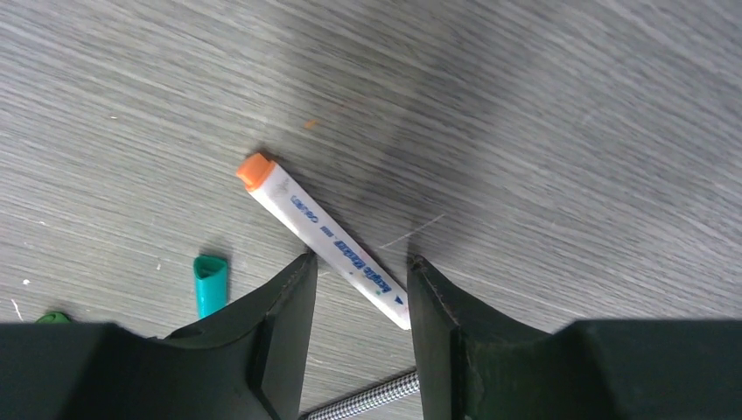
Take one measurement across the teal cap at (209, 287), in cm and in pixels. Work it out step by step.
Actual span ≈ 1.2 cm
Opposite edges: (195, 287), (227, 287)
Span in pixels = 227 − 195 = 32 px
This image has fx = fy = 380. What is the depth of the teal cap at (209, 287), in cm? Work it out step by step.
Depth = focal length × actual span ÷ span in pixels = 380 × 1.2 ÷ 32 = 14.2 cm
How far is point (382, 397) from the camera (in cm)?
20.3
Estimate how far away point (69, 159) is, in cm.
12.3
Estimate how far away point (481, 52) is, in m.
0.10
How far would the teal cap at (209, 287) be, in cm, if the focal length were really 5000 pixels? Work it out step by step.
Depth = focal length × actual span ÷ span in pixels = 5000 × 1.2 ÷ 32 = 187.5 cm
